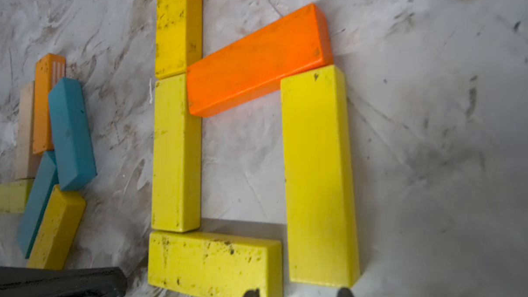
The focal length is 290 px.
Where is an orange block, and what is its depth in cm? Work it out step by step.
Pixel: (238, 73)
Edge pixels: (244, 38), (270, 92)
Apparent size = sqrt((270 - 244)^2 + (92 - 38)^2) = 60 px
True size ≈ 3.2 cm
Distance = focal length * true size / apparent size = 290 * 3.2 / 60 = 15.5 cm
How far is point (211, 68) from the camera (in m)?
0.168
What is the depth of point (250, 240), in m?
0.152
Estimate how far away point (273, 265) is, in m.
0.143
